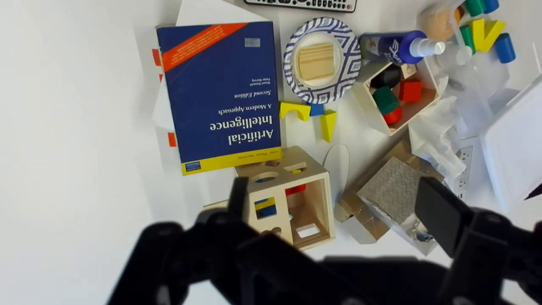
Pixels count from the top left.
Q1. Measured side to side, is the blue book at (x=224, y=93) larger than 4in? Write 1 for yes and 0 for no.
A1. 1

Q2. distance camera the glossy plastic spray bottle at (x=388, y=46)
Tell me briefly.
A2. About 20.4in from the camera.

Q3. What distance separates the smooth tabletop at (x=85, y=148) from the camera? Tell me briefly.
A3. Somewhere near 21.1in.

